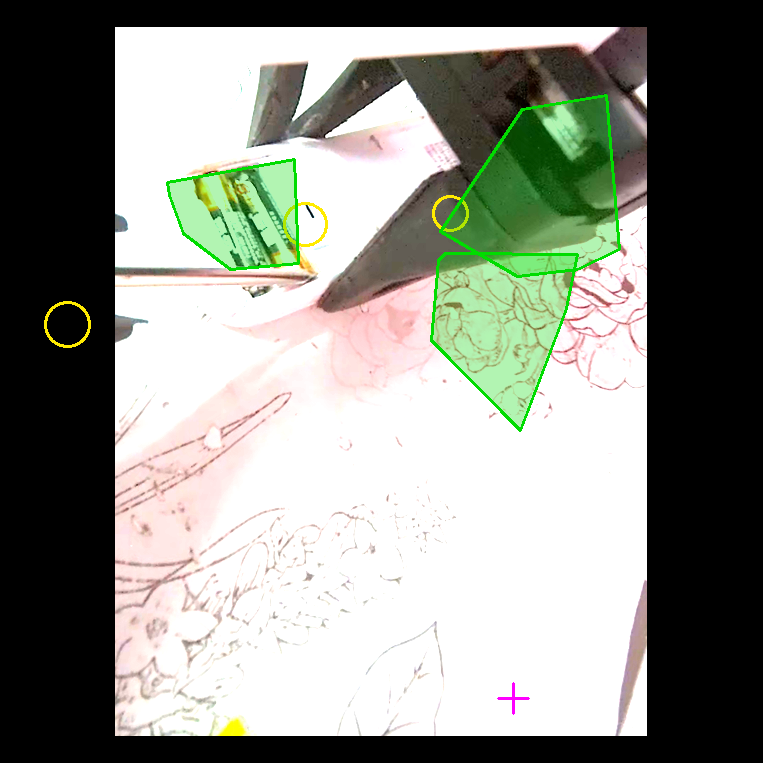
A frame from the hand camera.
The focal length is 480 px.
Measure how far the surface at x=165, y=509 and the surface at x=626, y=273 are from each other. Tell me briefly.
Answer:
Going straight from the surface at x=165, y=509 to the surface at x=626, y=273 covers 19.1 centimetres.
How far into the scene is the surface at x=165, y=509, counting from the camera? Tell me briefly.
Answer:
The surface at x=165, y=509 sits 14.0 centimetres from the camera.
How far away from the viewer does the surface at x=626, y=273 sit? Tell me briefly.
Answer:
The distance between the lens and the surface at x=626, y=273 is 21.1 centimetres.
